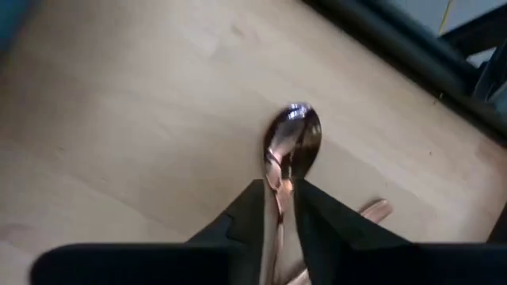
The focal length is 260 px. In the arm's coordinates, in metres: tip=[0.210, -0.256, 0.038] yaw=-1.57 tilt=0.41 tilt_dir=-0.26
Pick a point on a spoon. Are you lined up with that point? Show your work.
Spoon: pixel (291, 152)
Spot straight below the gripper: (265, 178)
Error right in the picture: about 0.015 m
Error up in the picture: about 0.015 m
Picture right, in the arm's axes = (cos(yaw), sin(yaw)) = (cos(-1.57), sin(-1.57)) = (0.001, -1.000)
Picture up, in the arm's axes = (-sin(yaw), cos(yaw)) = (1.000, 0.001)
Move = error right * picture right + error up * picture up = 0.015 * (0.001, -1.000) + 0.015 * (1.000, 0.001) = (0.015, -0.015) m
Goal = tip + move = (0.210, -0.256) + (0.015, -0.015) = (0.225, -0.271) m
Length of the move = sqrt(0.015^2 + (-0.015)^2) = 0.021 m
Lined up (within 0.02 m)? 0.021 >= 0.02, so no
